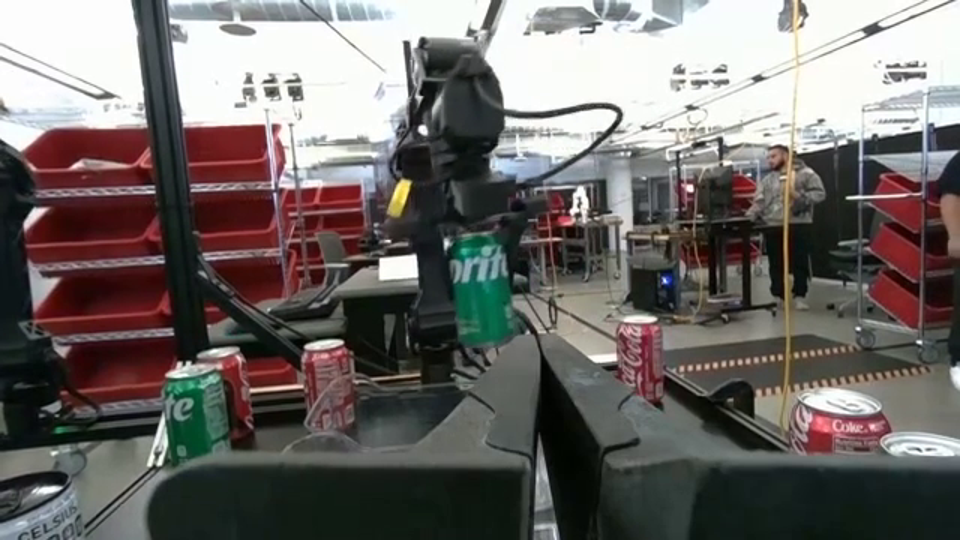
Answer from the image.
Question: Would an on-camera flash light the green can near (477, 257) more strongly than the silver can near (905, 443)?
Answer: No

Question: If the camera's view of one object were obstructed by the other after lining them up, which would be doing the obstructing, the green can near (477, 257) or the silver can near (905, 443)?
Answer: The silver can

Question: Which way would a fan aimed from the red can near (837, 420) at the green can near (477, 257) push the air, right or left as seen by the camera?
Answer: Left

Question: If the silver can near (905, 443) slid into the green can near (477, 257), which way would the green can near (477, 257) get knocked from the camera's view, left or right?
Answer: Left

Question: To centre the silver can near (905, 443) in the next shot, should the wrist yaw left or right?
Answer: Right

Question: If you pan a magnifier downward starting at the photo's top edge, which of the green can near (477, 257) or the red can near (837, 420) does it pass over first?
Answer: The green can

